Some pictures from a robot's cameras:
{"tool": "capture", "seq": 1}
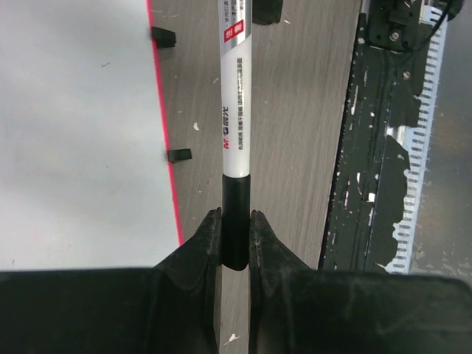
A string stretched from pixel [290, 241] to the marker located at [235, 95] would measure 35 cm.
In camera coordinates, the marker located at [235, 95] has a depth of 11 cm.
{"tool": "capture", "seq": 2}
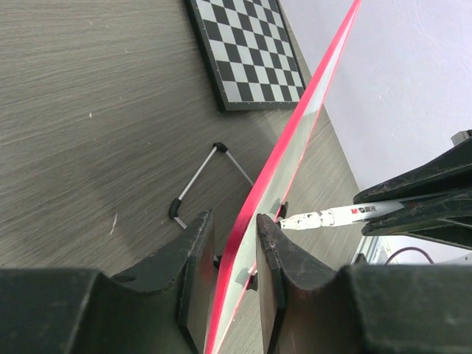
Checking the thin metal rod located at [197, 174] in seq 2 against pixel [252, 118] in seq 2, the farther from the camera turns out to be pixel [252, 118] in seq 2.
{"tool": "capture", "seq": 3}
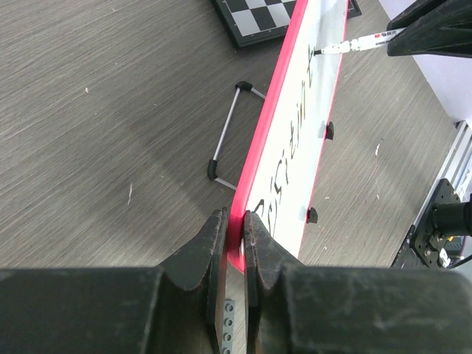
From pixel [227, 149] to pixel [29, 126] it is 22 cm.
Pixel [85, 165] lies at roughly 34 cm from the camera.
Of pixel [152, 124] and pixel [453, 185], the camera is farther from pixel [453, 185].
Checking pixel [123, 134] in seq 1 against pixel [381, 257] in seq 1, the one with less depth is pixel [123, 134] in seq 1.
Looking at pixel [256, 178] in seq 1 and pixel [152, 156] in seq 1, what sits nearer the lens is pixel [152, 156] in seq 1.
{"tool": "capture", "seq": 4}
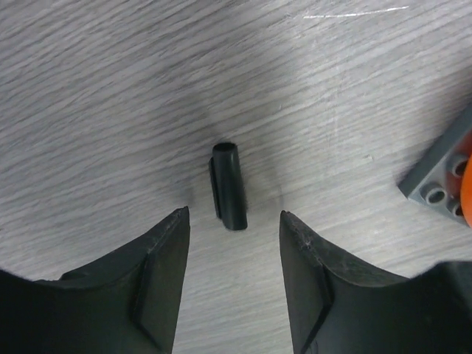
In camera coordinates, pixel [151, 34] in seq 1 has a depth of 37 cm.
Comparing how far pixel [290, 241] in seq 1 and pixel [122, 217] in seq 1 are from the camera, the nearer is pixel [122, 217] in seq 1.
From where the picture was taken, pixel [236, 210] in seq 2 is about 49 cm away.
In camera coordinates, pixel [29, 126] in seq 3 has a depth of 32 cm.
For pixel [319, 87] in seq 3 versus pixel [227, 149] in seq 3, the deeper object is pixel [227, 149] in seq 3.
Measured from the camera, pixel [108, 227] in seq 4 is 16 cm away.
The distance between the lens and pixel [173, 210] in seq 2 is 40 cm.
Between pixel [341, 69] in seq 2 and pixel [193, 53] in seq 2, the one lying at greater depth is pixel [341, 69] in seq 2.
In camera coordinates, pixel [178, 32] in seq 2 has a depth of 49 cm.
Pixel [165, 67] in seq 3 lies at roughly 40 cm from the camera.
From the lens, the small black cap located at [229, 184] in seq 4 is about 14 cm away.
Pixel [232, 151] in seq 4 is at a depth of 14 cm.
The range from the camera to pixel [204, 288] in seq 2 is 12 cm.
